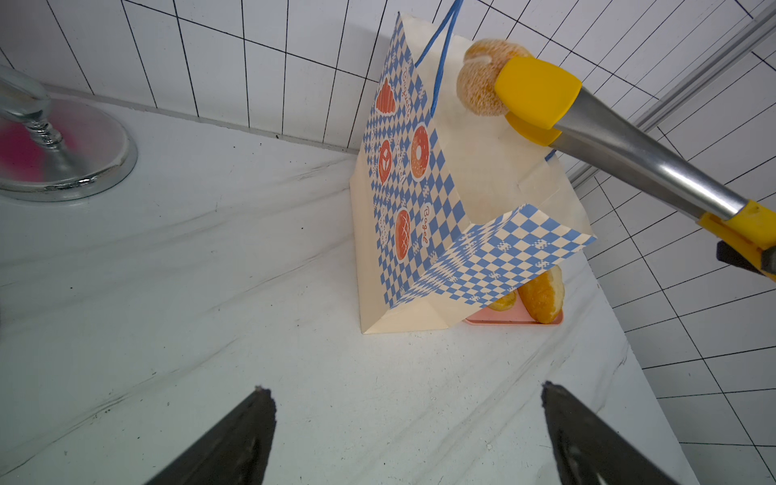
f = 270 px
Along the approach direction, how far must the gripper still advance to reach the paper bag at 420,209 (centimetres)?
Something like 16.5 centimetres.

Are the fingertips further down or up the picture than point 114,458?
The fingertips are further up in the picture.

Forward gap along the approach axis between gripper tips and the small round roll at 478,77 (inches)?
Around 7.6 inches forward.

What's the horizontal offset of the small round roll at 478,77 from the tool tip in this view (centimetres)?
Looks like 6.5 centimetres right.

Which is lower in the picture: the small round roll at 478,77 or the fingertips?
The fingertips are lower in the picture.

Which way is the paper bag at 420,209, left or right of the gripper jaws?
Pretty sure it's right.

